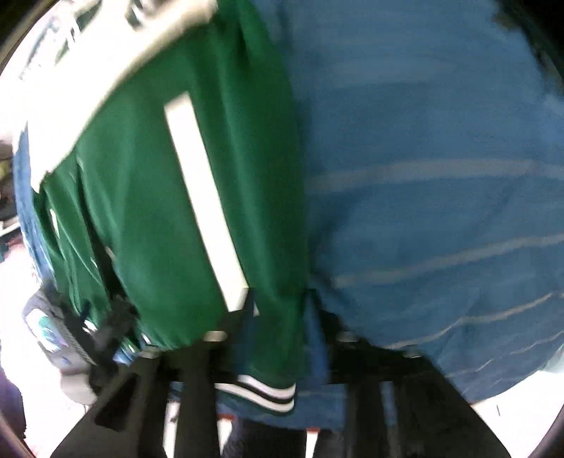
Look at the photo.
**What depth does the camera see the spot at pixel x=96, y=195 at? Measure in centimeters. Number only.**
9.6

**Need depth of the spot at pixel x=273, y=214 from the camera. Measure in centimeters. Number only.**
8.2

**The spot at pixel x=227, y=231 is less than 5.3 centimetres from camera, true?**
Nope.

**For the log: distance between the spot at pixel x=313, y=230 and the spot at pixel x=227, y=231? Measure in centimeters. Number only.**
3.6

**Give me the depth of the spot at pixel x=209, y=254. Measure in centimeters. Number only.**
9.8

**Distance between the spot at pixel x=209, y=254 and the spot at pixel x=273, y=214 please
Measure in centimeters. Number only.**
3.8

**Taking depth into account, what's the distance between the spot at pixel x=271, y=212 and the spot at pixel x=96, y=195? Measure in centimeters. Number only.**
11.2

